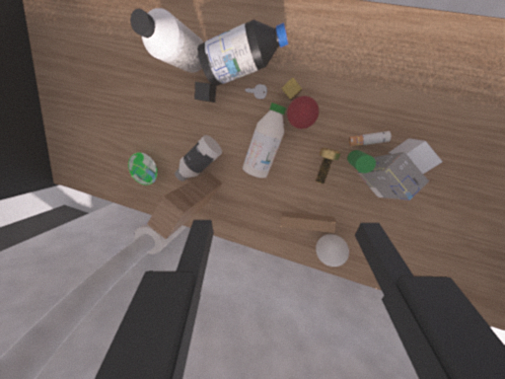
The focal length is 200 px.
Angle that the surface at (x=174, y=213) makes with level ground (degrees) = 1
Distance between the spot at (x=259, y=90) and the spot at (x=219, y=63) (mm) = 92
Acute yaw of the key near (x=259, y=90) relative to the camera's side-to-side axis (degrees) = 9
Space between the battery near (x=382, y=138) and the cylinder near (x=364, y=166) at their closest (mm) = 9
